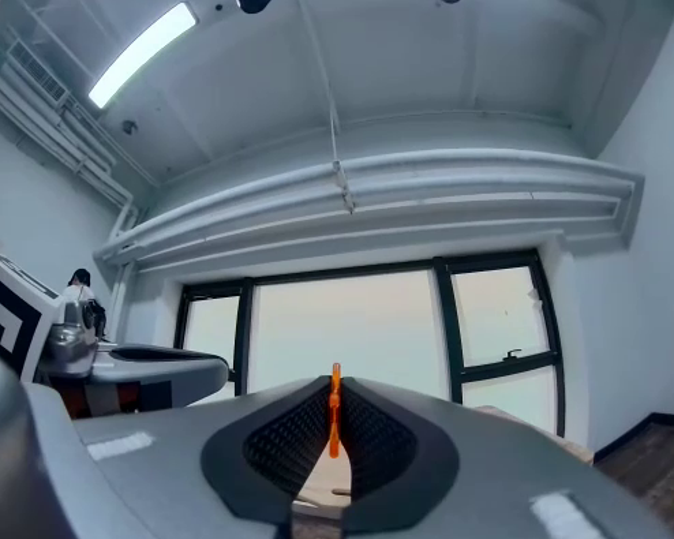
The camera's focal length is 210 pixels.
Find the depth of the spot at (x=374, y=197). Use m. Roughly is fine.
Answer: Maybe 1.2 m.
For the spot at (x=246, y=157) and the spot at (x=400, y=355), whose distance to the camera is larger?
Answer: The spot at (x=246, y=157) is the farther one.
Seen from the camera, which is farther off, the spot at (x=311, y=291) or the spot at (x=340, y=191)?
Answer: The spot at (x=311, y=291) lies farther out.
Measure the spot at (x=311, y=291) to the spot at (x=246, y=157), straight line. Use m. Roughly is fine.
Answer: Around 1.7 m.
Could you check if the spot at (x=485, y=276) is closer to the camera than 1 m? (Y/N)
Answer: N.
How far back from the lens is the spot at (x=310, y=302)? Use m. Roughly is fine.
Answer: Somewhere near 1.7 m.
